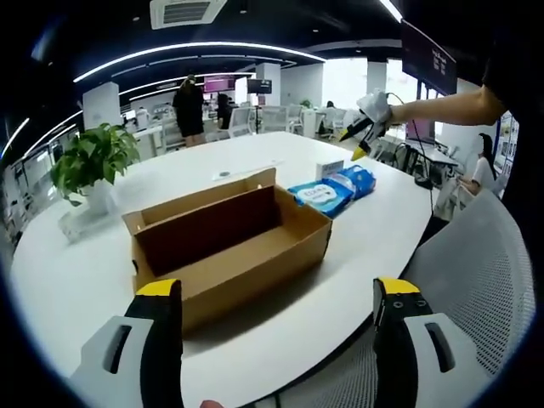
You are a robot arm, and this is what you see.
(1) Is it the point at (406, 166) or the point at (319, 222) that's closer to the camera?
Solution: The point at (319, 222).
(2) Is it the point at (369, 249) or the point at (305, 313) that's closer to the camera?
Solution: The point at (305, 313).
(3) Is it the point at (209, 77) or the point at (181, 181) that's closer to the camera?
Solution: The point at (181, 181).
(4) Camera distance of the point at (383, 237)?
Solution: ~35.0 centimetres.
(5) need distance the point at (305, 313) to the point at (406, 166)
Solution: ~122.6 centimetres.
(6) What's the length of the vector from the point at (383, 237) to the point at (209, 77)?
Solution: ~368.2 centimetres.
